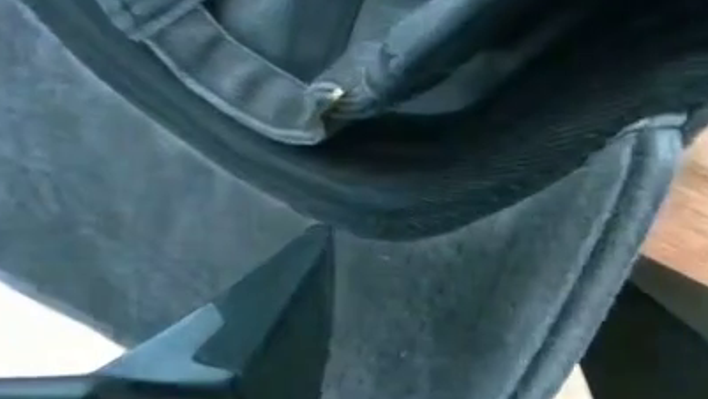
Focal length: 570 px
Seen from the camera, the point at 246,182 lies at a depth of 136 mm.
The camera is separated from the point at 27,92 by 141 mm.
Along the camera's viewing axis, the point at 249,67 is 134 mm out.
